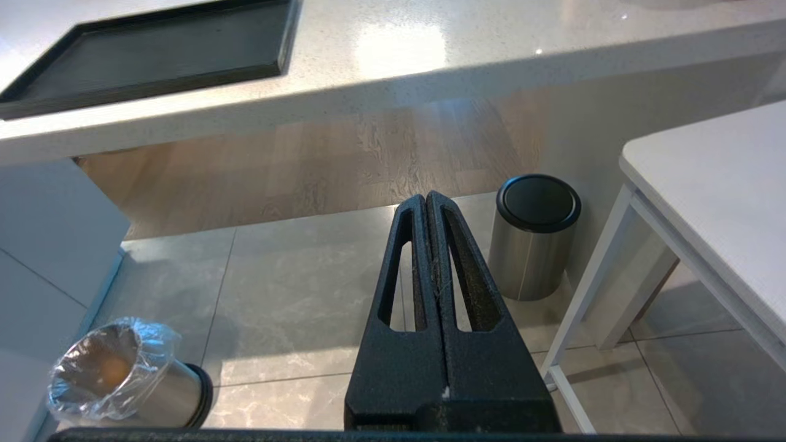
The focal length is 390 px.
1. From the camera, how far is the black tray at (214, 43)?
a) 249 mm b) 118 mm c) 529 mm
c)
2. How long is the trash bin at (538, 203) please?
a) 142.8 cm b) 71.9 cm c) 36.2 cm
c)
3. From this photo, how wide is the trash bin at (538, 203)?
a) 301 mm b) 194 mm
b)
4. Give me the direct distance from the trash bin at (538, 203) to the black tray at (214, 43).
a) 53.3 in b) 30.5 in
b)
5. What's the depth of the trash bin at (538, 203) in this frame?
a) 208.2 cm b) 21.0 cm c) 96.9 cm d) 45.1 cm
c)
